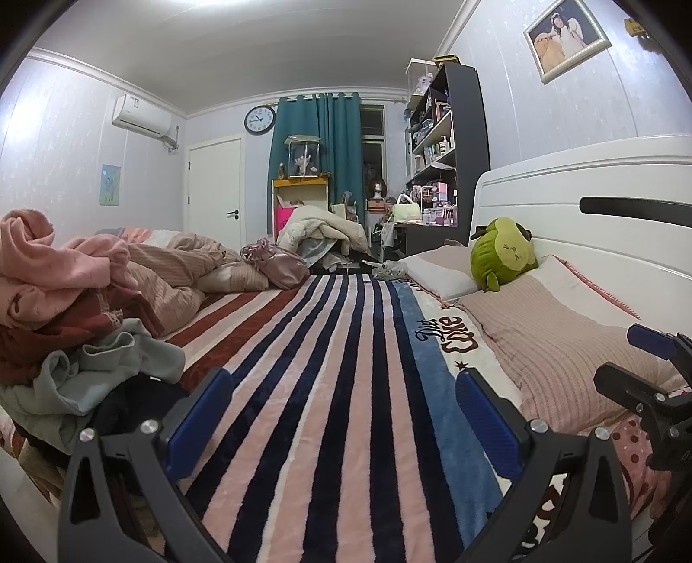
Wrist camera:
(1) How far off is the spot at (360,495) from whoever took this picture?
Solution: About 23.2 cm.
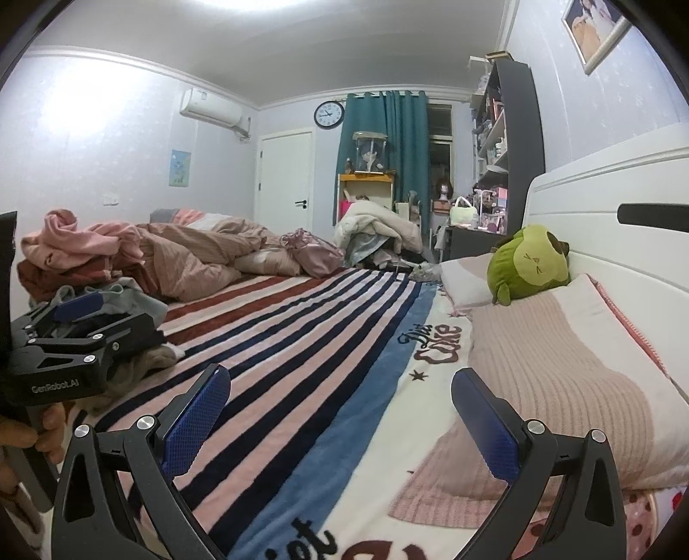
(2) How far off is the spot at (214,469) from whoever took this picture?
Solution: About 24.1 cm.
